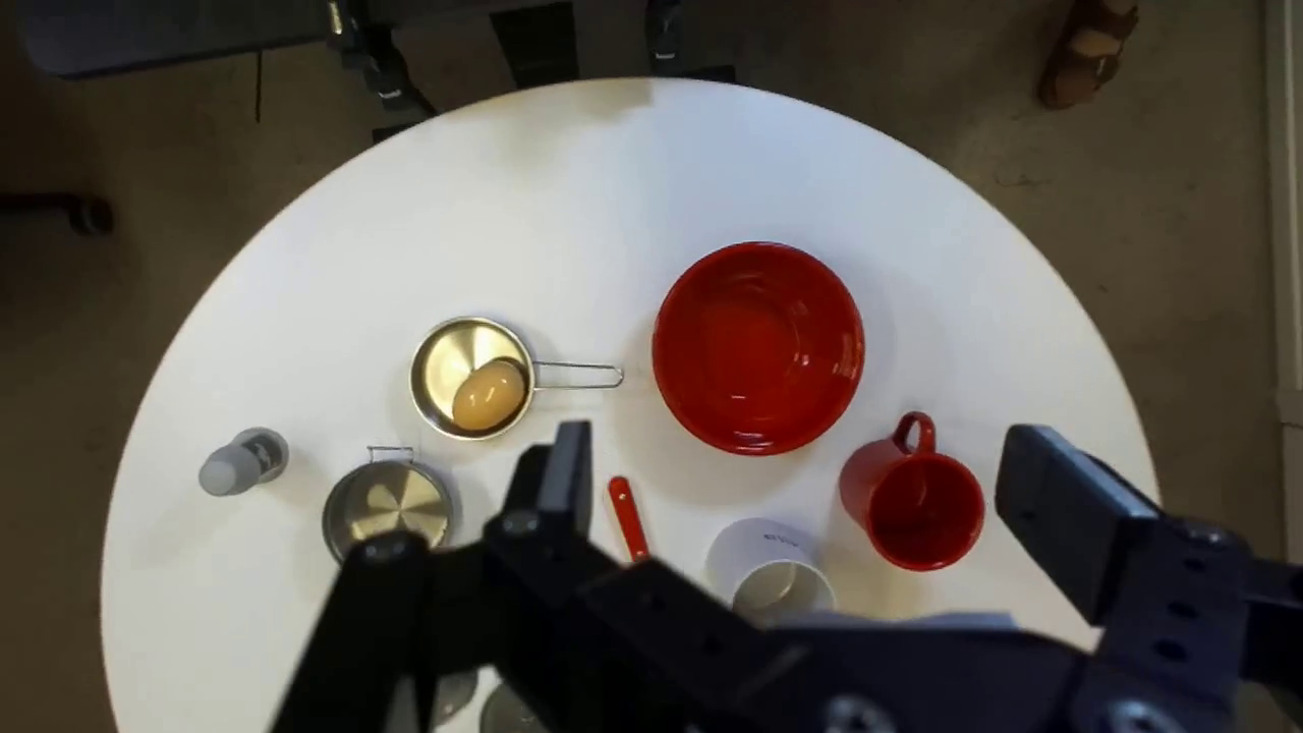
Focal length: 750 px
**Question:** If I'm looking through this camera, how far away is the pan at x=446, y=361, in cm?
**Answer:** ~61.0 cm

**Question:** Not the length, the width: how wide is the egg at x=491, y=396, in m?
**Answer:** ~0.070 m

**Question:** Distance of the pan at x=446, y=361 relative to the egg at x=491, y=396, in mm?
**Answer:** ~47 mm

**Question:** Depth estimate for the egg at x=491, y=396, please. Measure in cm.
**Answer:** ~60.6 cm

